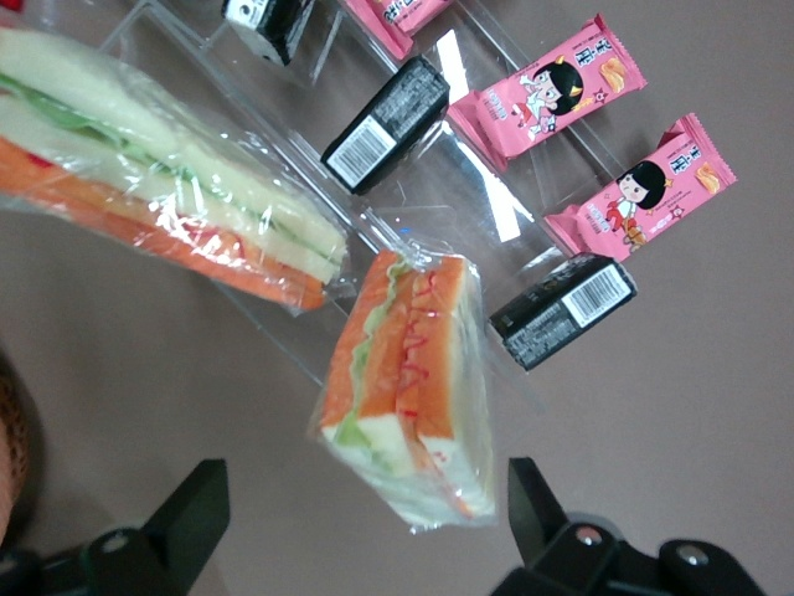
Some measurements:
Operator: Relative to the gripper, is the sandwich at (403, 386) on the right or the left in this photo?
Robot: right
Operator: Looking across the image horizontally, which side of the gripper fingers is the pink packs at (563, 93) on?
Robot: right
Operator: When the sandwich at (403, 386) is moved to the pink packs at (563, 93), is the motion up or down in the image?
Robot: up
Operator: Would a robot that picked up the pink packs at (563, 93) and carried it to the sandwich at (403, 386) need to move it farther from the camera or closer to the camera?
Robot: closer
